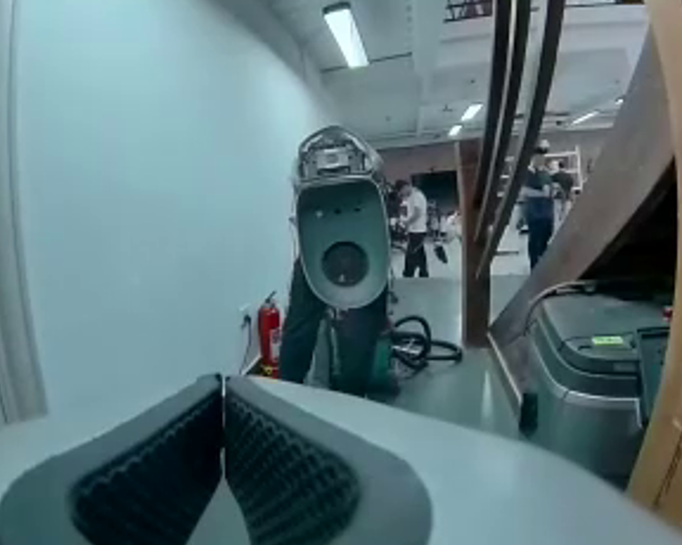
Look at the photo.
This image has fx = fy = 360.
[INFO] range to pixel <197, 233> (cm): 165.7
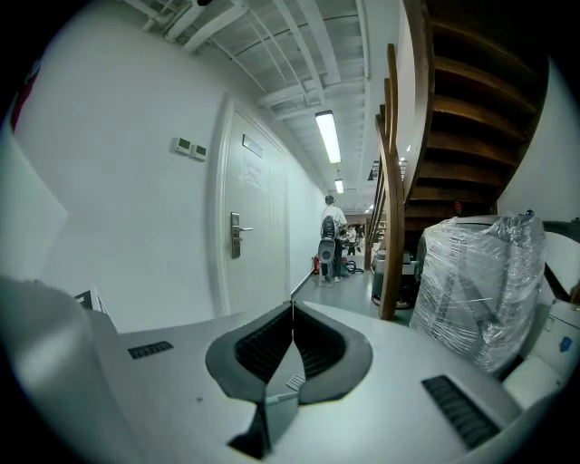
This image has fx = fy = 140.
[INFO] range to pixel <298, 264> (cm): 256.3
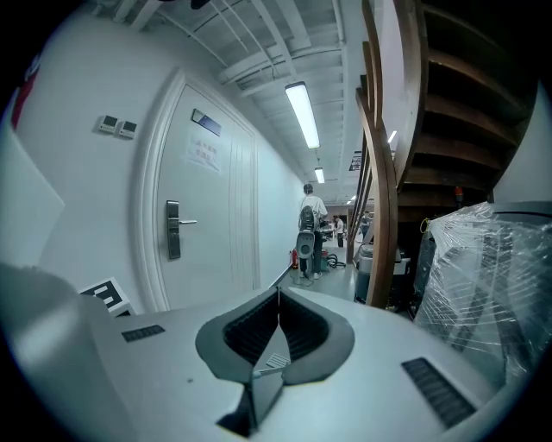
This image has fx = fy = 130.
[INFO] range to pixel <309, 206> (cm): 237.5
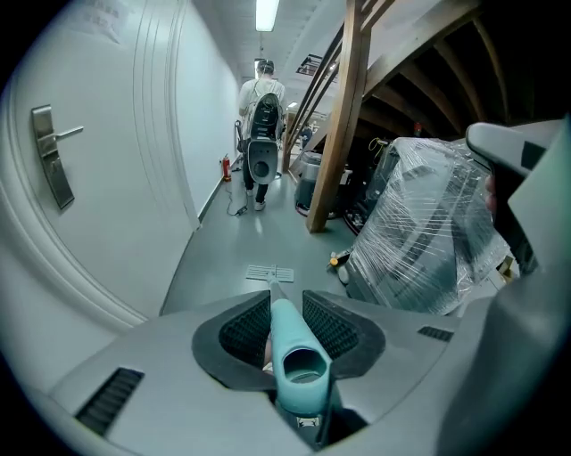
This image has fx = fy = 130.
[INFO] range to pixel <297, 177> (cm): 274.9
